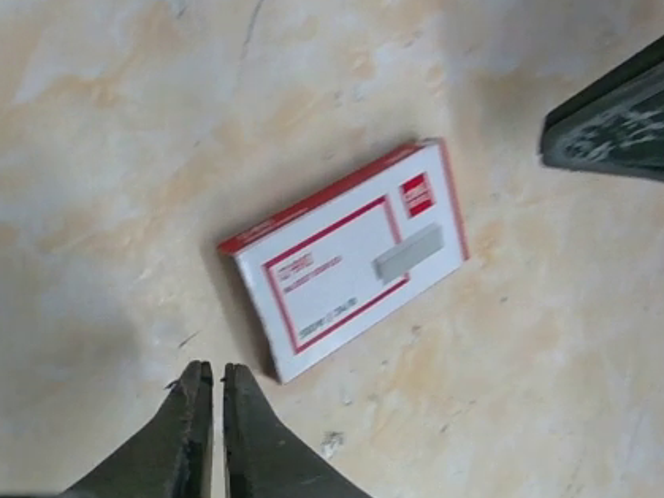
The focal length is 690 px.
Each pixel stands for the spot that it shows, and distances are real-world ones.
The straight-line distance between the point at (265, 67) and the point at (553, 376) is 0.166 meters.
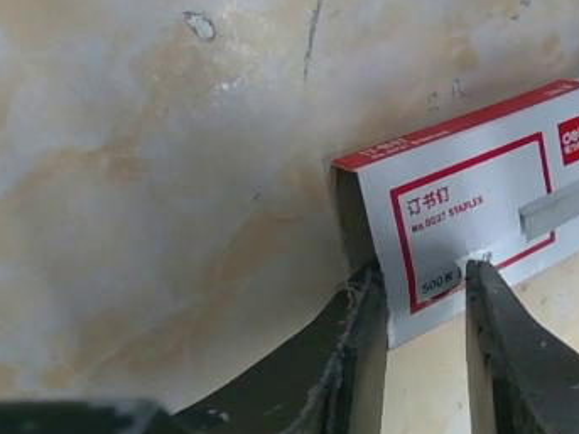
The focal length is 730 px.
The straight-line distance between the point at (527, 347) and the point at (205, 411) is 0.043 meters.
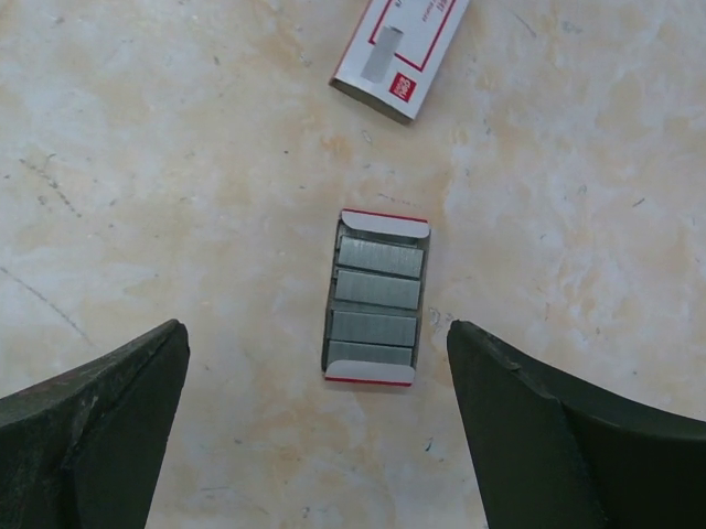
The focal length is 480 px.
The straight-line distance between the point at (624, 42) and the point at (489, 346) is 0.203 meters.
